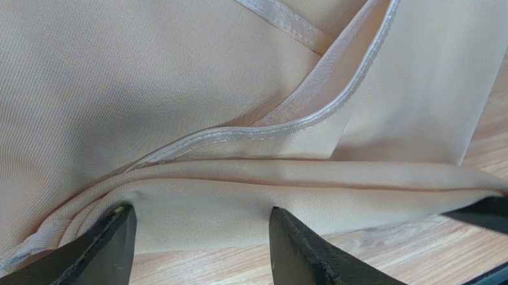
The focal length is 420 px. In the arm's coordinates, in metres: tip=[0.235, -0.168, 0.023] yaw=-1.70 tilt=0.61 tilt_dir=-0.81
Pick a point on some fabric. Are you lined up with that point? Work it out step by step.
Fabric: at (133, 85)
Where the gripper would land if it went straight down: (193, 208)
Error right in the image ≈ -0.018 m
Error up in the image ≈ 0.046 m
Image right, in the arm's axes = (cos(yaw), sin(yaw)) = (cos(-1.70), sin(-1.70)) = (-0.129, -0.992)
Image up, in the arm's axes = (-sin(yaw), cos(yaw)) = (0.992, -0.129)
Move = error right × image right + error up × image up = -0.018 × (-0.129, -0.992) + 0.046 × (0.992, -0.129) = (0.048, 0.012) m
Target = tip + move = (0.235, -0.168) + (0.048, 0.012) = (0.283, -0.156) m
Length of the move = √(0.048² + 0.012²) = 0.049 m
Lined up (within 0.02 m)? 0.049 ≥ 0.02, so no
